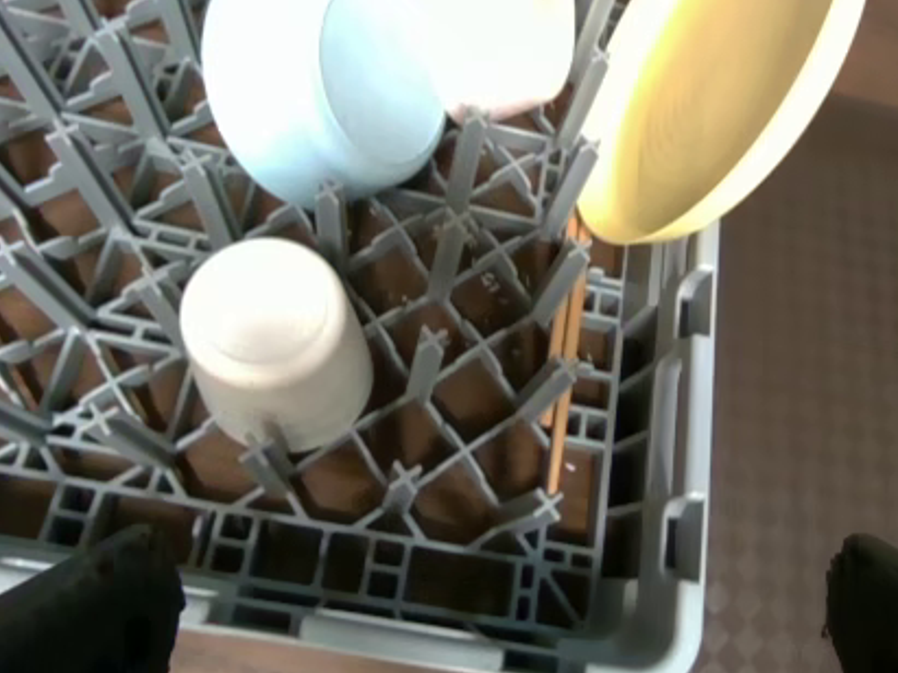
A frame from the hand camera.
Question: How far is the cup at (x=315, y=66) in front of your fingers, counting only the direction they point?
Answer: Approximately 22.1 centimeters

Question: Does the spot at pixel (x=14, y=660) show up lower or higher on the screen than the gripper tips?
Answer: Lower

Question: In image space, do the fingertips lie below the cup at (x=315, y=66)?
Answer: Yes

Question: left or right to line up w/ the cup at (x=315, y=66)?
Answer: Left

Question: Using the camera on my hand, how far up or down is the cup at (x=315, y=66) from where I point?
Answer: Up by 3.8 centimeters

